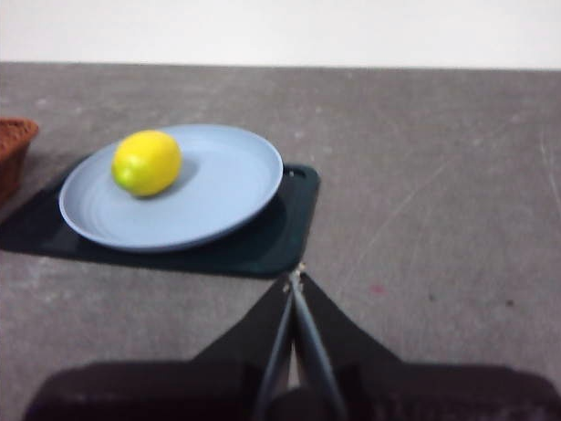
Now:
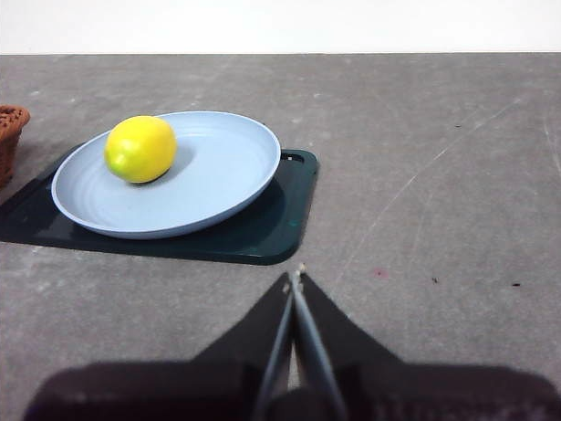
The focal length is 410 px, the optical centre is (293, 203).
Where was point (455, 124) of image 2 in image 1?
[454, 141]
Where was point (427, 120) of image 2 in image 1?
[426, 136]
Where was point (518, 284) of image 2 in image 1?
[512, 303]
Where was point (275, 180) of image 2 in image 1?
[278, 195]
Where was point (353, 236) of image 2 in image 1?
[352, 253]
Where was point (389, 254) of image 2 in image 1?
[388, 271]
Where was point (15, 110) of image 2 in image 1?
[24, 122]
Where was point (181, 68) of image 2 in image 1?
[185, 79]
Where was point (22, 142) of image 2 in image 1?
[29, 152]
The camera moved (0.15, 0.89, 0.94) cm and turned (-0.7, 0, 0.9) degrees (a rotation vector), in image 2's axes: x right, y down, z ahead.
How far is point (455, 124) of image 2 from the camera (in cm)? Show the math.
Same point in image 1: (454, 141)
Lens distortion: small
Without the rotation = (454, 141) rotated by (0.7, 0, -0.9) degrees = (453, 133)
Disparity in y = 133 - 124 = 9 px, too small to triangulate
Depth ~ 47.4 cm
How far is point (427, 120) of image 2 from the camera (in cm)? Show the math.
Same point in image 1: (426, 136)
Lens distortion: small
Without the rotation = (426, 136) rotated by (0.7, 0, -0.9) degrees = (425, 129)
Disparity in y = 129 - 120 = 9 px, too small to triangulate
Depth ~ 48.9 cm
